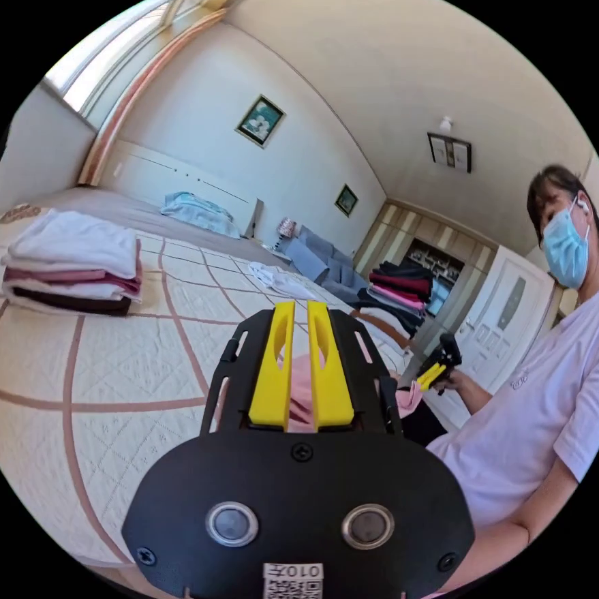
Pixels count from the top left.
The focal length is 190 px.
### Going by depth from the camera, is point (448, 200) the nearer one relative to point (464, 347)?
no

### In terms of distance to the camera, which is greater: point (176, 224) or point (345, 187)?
point (345, 187)

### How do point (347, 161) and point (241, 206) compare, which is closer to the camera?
point (241, 206)

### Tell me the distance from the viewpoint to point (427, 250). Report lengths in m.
4.6 m

